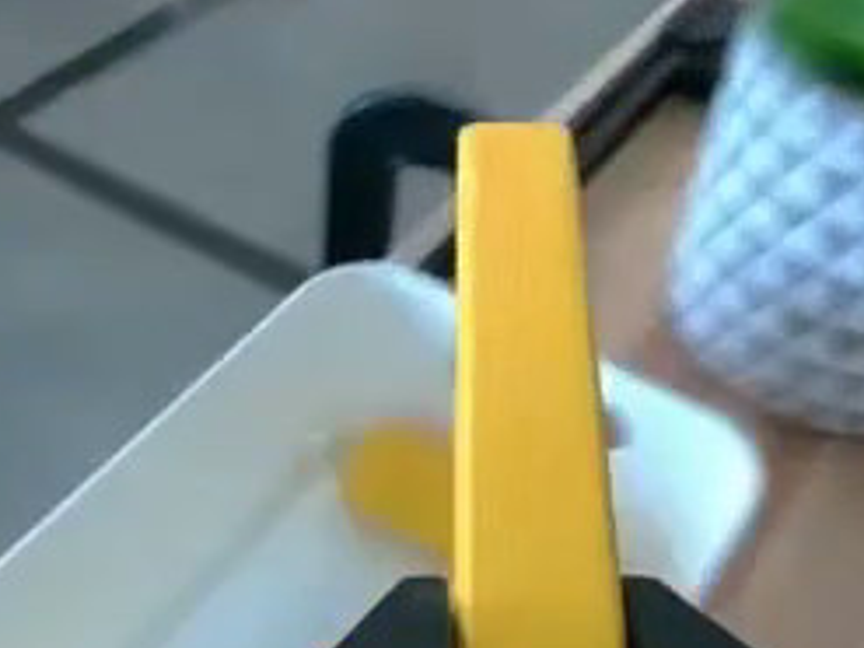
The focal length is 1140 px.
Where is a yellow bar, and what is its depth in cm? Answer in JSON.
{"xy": [522, 432], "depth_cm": 10.8}
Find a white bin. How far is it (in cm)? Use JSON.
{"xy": [176, 642], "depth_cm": 33.8}
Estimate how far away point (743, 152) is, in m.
0.379
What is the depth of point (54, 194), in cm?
189.4
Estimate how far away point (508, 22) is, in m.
2.387
